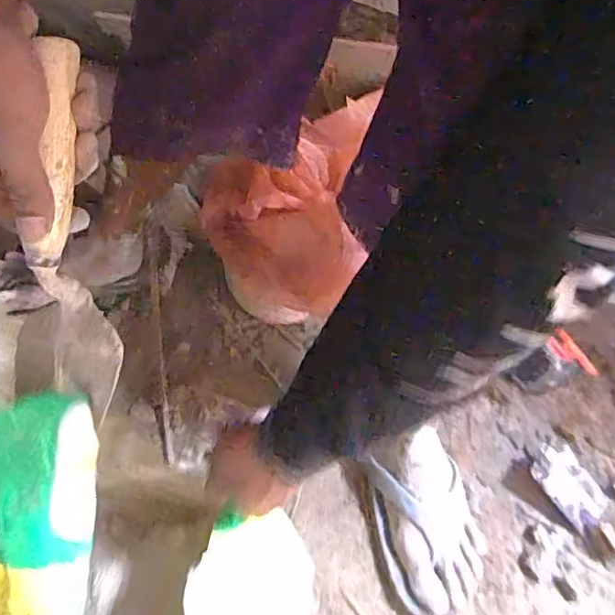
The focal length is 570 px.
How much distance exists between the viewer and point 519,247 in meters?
0.277

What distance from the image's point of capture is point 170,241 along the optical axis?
927 mm

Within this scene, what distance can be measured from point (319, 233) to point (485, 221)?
485mm

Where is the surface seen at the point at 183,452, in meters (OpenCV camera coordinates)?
(-0.170, 0.182, 0.778)

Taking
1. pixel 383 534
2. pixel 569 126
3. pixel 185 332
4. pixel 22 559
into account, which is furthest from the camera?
pixel 185 332

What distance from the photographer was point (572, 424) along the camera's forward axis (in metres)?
0.923

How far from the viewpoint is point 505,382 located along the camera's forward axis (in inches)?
36.97

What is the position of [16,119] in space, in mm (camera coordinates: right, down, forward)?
(-147, -94, 257)

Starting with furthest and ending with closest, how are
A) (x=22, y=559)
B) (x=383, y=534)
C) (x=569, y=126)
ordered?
(x=383, y=534), (x=22, y=559), (x=569, y=126)

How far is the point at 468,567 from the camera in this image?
2.464 feet

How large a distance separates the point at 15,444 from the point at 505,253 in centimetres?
28.2

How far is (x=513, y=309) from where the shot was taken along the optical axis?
0.282 metres

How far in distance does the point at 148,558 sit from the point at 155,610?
1.73 inches

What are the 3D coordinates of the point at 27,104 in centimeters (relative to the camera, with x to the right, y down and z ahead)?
(-14.2, -10.3, 25.9)

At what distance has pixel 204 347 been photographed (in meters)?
0.881

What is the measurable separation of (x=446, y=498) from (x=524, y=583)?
128 millimetres

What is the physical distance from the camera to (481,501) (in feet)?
2.786

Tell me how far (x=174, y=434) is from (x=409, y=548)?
0.309 meters

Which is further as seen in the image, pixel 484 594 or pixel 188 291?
pixel 188 291

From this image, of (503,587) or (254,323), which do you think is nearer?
(503,587)

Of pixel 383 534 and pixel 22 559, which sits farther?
pixel 383 534

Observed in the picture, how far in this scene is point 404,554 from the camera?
0.746 m

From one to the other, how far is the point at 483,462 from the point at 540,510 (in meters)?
0.080
